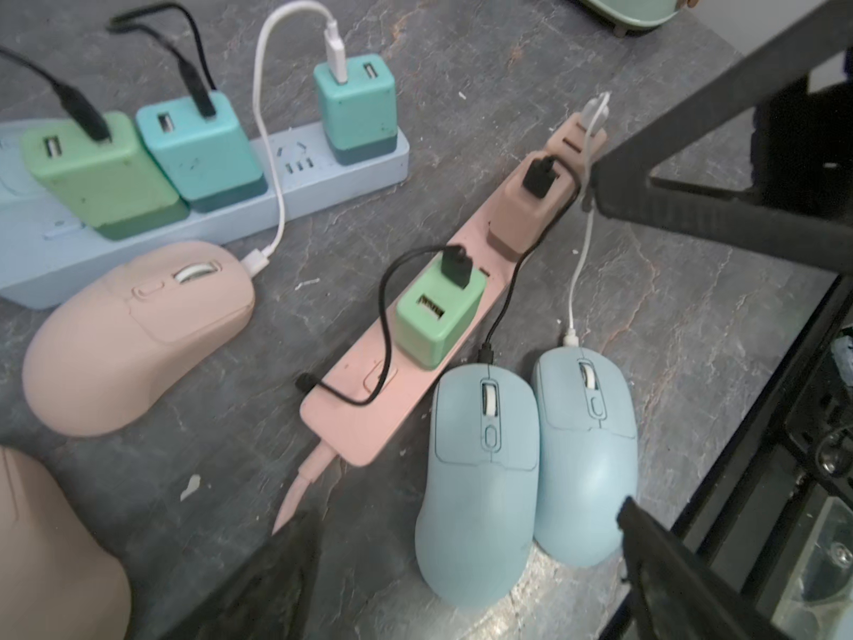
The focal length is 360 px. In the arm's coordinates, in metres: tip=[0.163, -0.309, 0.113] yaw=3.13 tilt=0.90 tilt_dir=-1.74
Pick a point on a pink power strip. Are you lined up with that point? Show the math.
Pink power strip: at (356, 430)
Spot straight below the gripper: (437, 511)
Offset right in the picture ≈ -0.040 m
Offset up in the picture ≈ 0.034 m
Picture right, in the arm's axes = (cos(yaw), sin(yaw)) = (cos(3.13), sin(3.13)) = (-1.000, 0.012)
Picture up, in the arm's axes = (-sin(yaw), cos(yaw)) = (-0.012, -1.000)
Move = offset right × picture right + offset up × picture up = -0.040 × (-1.000, 0.012) + 0.034 × (-0.012, -1.000) = (0.040, -0.034) m
Target = tip + move = (0.163, -0.309) + (0.040, -0.034) = (0.203, -0.343) m
Length of the move = √(0.040² + (-0.034)²) = 0.052 m
Lined up (within 0.02 m)? 0.052 ≥ 0.02, so no
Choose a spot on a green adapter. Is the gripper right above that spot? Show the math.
Green adapter: at (104, 178)
Spot straight below the gripper: (437, 511)
Offset right in the picture ≈ -0.155 m
Offset up in the picture ≈ 0.128 m
Picture right, in the arm's axes = (cos(yaw), sin(yaw)) = (cos(3.13), sin(3.13)) = (-1.000, 0.012)
Picture up, in the arm's axes = (-sin(yaw), cos(yaw)) = (-0.012, -1.000)
Move = offset right × picture right + offset up × picture up = -0.155 × (-1.000, 0.012) + 0.128 × (-0.012, -1.000) = (0.153, -0.130) m
Target = tip + move = (0.163, -0.309) + (0.153, -0.130) = (0.316, -0.439) m
Length of the move = √(0.153² + (-0.130)²) = 0.201 m
Lined up (within 0.02 m)? 0.201 ≥ 0.02, so no
